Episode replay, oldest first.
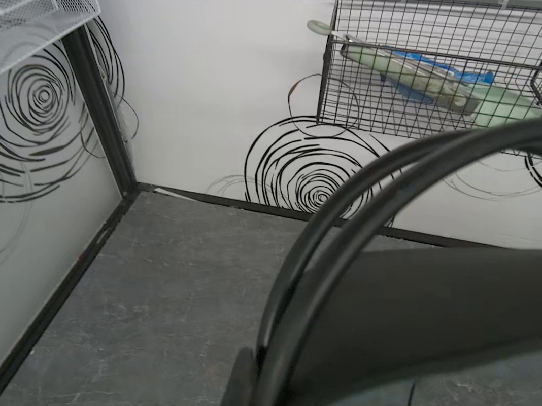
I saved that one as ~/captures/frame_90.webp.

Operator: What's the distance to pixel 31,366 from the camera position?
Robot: 19.6 inches.
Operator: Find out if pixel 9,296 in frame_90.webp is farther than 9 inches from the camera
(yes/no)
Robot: Yes.
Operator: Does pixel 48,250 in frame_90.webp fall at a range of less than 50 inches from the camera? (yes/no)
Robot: Yes.
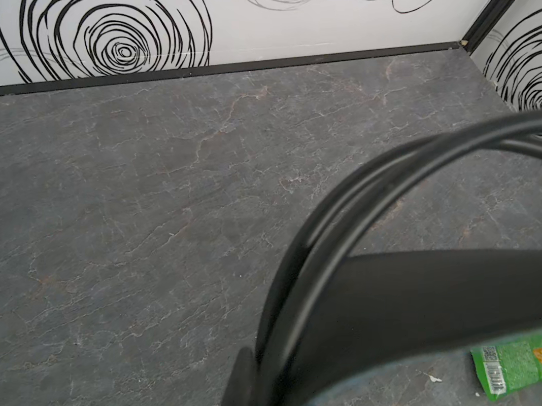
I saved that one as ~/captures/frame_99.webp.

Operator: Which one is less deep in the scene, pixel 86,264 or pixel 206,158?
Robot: Pixel 86,264.
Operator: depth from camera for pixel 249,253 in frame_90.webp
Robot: 24.7 inches.
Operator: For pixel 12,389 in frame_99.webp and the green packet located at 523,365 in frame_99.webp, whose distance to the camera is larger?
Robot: The green packet located at 523,365 in frame_99.webp.
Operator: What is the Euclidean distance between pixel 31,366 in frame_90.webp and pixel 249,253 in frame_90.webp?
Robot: 13.8 inches.
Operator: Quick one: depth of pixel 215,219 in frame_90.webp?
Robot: 26.8 inches.
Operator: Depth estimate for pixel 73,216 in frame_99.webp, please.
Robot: 17.6 inches.
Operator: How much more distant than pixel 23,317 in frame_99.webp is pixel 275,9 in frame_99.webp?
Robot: 6.9 inches.
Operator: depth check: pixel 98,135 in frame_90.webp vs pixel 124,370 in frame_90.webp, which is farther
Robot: Pixel 98,135 in frame_90.webp.
